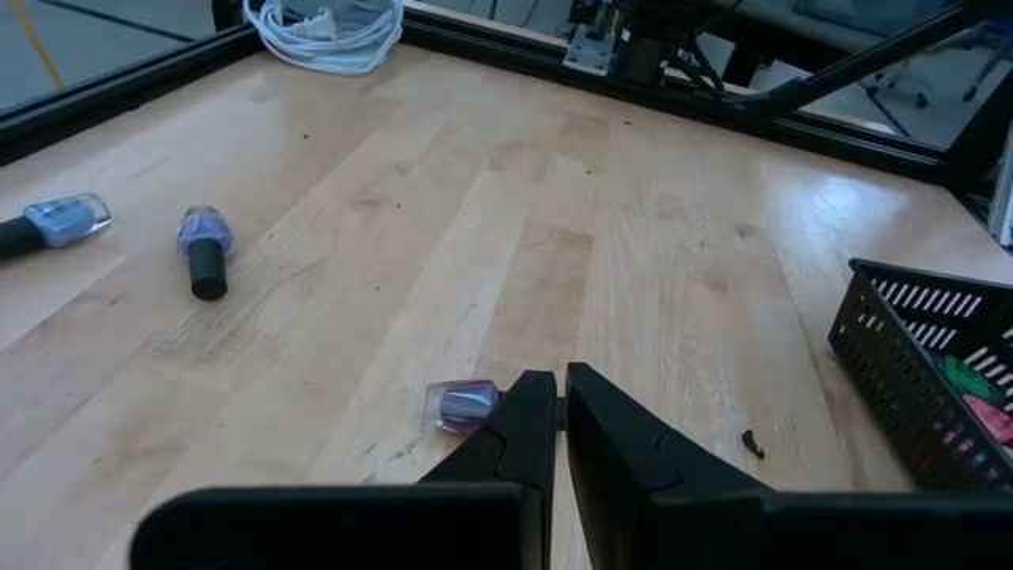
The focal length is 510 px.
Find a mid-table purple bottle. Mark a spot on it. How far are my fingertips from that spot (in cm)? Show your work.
Where the fingertips would meet: pixel (558, 381), depth: about 11.0 cm
Mid-table purple bottle: pixel (464, 406), depth: about 21.8 cm
Forward = object depth - fingertip depth = 21.8 - 11.0 = 10.8 cm
Right of the fingertips: about -3.0 cm
Down from the fingertips: about 3.0 cm
Total distance = sqrt(forward^2 + right^2 + down^2) = sqrt(10.8^2 + (-3.0)^2 + 3.0^2) = 11.6 cm
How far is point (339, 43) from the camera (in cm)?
47.9
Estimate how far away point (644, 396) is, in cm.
25.9
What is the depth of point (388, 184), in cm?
36.1
